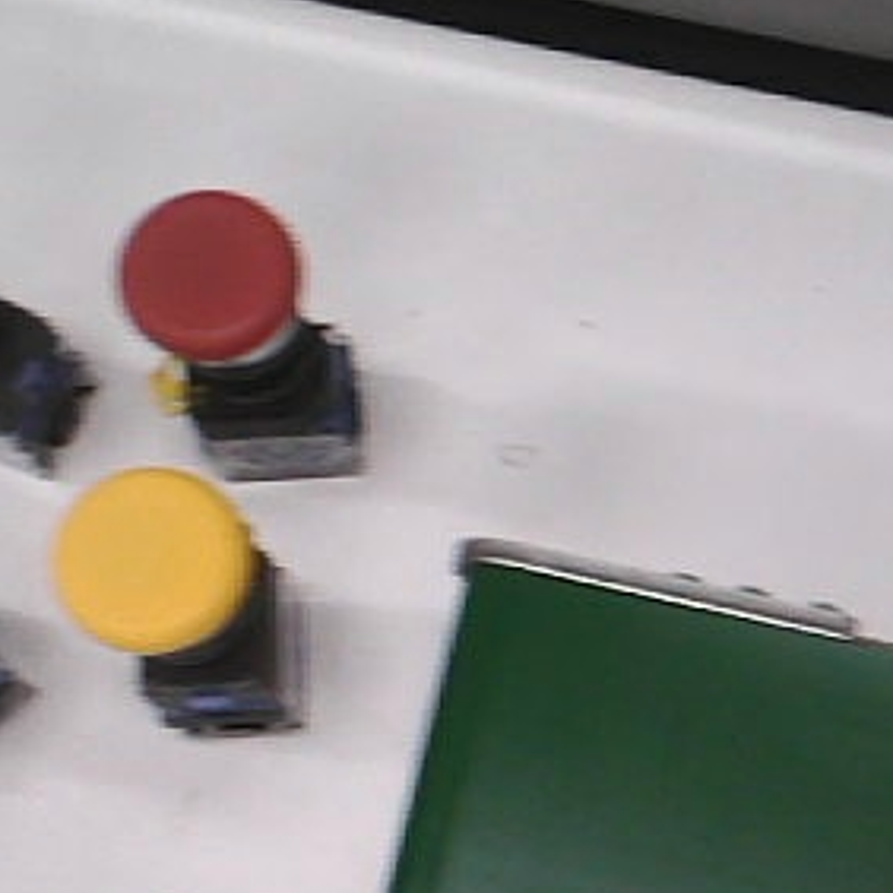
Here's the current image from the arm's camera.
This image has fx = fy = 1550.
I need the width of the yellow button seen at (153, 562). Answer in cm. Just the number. 3.8
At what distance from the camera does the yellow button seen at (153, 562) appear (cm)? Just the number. 29.8
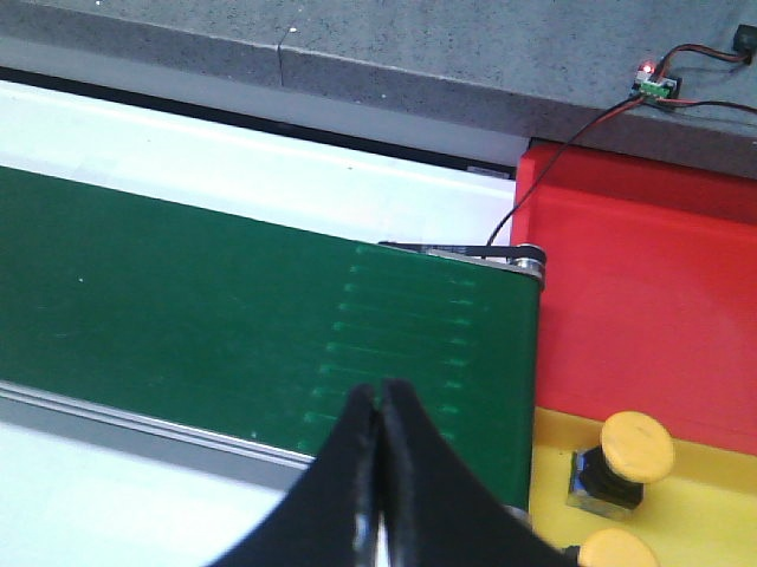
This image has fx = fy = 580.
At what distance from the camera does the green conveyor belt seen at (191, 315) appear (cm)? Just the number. 34.8
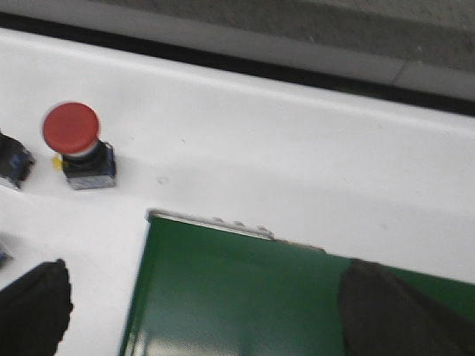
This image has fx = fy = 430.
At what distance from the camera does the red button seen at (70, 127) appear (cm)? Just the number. 28.9
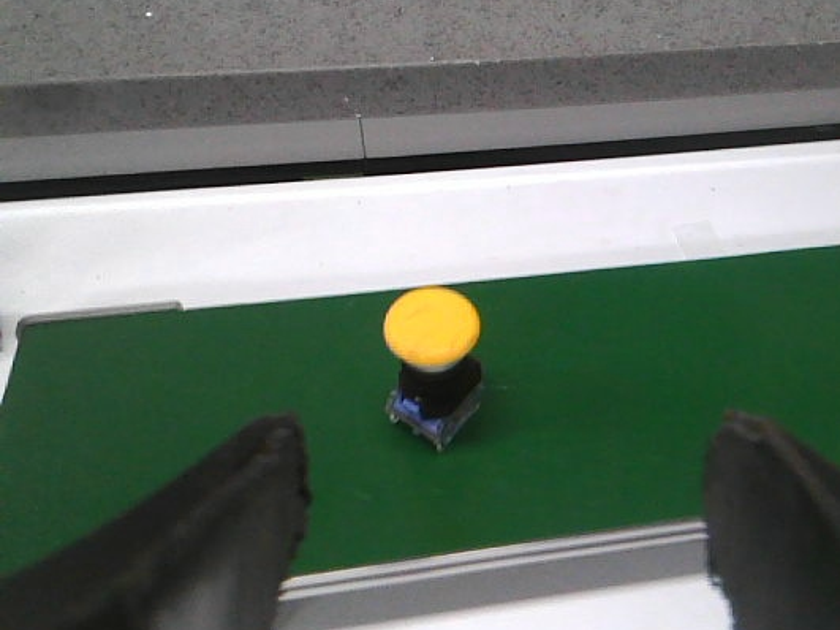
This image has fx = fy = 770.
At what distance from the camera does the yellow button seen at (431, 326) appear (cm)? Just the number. 30.7
